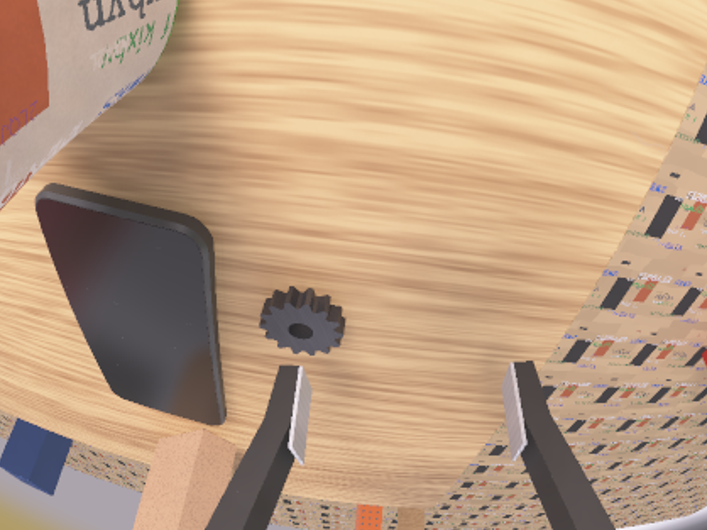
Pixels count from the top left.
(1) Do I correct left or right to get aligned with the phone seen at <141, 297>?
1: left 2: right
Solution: 1
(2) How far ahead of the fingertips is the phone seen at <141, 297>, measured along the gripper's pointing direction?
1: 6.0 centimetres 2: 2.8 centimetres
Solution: 2
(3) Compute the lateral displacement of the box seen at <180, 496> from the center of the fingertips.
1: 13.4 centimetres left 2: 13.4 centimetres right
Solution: 1
